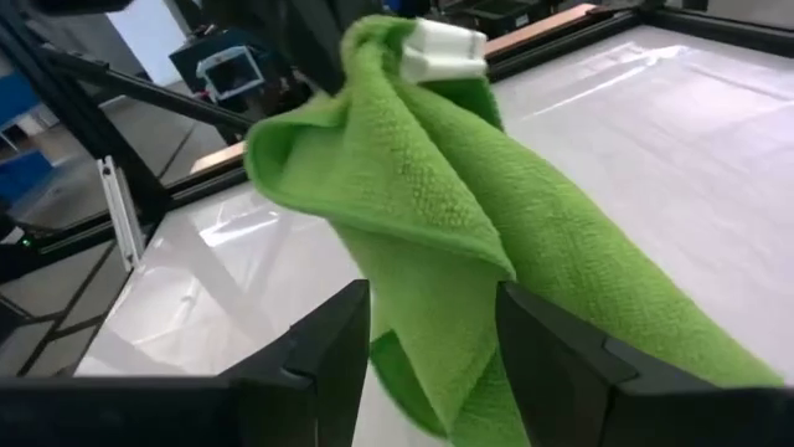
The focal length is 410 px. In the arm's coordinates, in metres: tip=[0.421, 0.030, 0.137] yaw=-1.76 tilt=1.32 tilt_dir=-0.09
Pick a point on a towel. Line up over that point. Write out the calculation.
Towel: pixel (455, 215)
Spot straight below the gripper: below the image
Offset right in the image: about 0.011 m
Offset up in the image: about 0.009 m
Image right, in the arm's axes = (cos(yaw), sin(yaw)) = (cos(-1.76), sin(-1.76)) = (-0.188, -0.982)
Image up, in the arm's axes = (-sin(yaw), cos(yaw)) = (0.982, -0.188)
Move = offset right * image right + offset up * image up = 0.011 * (-0.188, -0.982) + 0.009 * (0.982, -0.188) = (0.007, -0.012) m
New position = tip + move = (0.421, 0.030) + (0.007, -0.012) = (0.428, 0.018) m
Distance to move = sqrt(0.007^2 + (-0.012)^2) = 0.014 m
Lined up already (within 0.02 m)? 0.014 < 0.02, so yes
